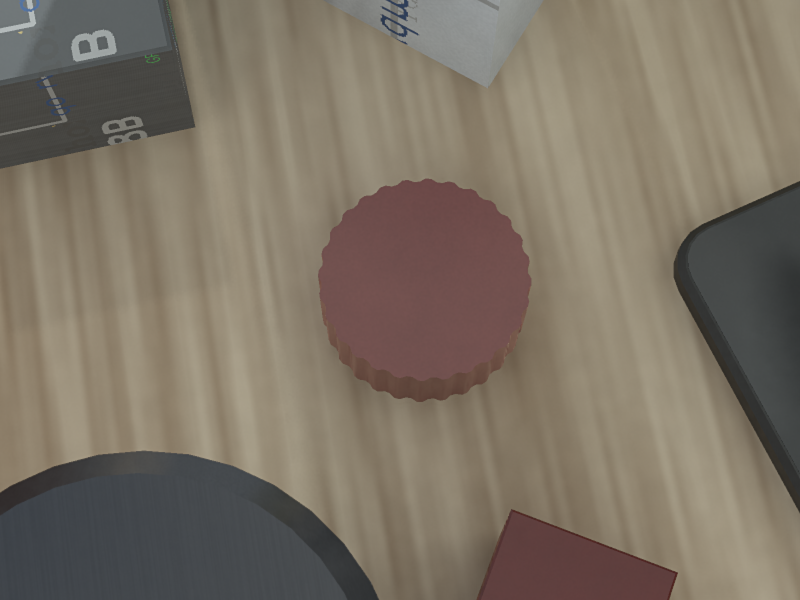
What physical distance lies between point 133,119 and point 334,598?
0.160 meters

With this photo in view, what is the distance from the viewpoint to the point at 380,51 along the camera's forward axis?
0.348 m

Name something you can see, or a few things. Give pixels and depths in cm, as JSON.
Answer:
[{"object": "cap", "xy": [424, 289], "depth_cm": 31.2}]

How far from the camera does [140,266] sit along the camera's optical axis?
332mm

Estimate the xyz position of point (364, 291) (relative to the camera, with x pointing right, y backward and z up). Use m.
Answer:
(-0.007, -0.311, 0.002)

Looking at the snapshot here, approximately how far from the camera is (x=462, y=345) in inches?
12.12

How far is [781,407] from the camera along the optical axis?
0.314 m

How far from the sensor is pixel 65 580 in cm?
20.2

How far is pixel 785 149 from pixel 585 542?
114 millimetres

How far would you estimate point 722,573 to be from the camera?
1.022 ft

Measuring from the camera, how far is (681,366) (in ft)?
1.067

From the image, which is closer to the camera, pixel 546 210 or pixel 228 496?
pixel 228 496

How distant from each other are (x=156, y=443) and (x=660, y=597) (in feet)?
0.367

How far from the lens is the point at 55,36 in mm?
305

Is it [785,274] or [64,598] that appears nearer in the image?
[64,598]

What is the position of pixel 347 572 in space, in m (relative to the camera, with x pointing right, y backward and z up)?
(-0.007, -0.204, -0.037)

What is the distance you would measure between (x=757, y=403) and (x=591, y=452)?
36 millimetres

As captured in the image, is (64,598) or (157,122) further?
(157,122)
